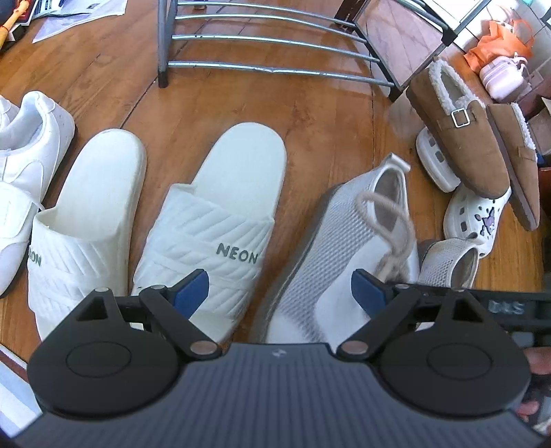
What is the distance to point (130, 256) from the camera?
22.4cm

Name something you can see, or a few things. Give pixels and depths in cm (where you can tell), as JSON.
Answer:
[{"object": "metal shoe rack", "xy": [269, 45], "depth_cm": 38.7}, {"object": "white mesh sneaker", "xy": [327, 248]}]

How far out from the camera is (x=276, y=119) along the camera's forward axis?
33.1 cm

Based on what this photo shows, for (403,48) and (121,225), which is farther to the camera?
(403,48)

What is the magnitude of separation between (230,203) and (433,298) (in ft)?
0.646

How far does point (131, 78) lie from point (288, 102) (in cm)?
23.7

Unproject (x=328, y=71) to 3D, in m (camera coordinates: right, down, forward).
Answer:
(0.082, -0.239, 0.380)

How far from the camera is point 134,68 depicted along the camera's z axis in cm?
29.5

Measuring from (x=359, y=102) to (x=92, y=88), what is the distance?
0.431 meters

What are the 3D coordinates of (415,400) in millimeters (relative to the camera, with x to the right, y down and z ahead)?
(30, 40, 39)

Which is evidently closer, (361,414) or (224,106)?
(361,414)

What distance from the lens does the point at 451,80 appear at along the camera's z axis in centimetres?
30.8

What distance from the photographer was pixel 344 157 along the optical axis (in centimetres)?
34.7

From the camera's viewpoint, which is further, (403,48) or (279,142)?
(403,48)

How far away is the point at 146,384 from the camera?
44 millimetres

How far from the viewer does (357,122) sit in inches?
14.99

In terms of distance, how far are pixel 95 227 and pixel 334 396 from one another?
0.234 meters

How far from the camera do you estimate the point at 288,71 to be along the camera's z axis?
36.0 centimetres
